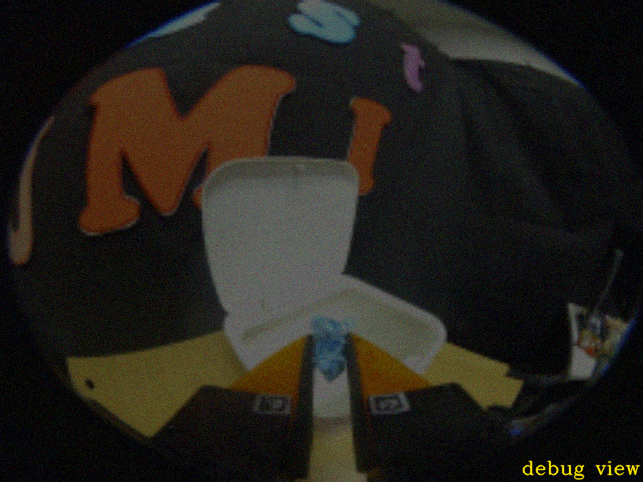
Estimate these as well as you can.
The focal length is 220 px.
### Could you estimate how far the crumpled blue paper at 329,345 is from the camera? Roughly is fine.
13 cm

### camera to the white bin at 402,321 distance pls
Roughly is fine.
26 cm

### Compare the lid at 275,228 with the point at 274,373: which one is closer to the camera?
the point at 274,373

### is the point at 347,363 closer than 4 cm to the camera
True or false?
false

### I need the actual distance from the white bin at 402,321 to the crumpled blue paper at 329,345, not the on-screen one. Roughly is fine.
17 cm

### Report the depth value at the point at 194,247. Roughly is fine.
36 cm

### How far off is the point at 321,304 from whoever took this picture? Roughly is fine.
30 cm

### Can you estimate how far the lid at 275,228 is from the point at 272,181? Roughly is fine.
6 cm

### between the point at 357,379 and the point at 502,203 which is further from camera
the point at 502,203

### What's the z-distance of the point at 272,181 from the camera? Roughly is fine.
22 cm

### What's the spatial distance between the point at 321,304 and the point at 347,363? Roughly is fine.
20 cm

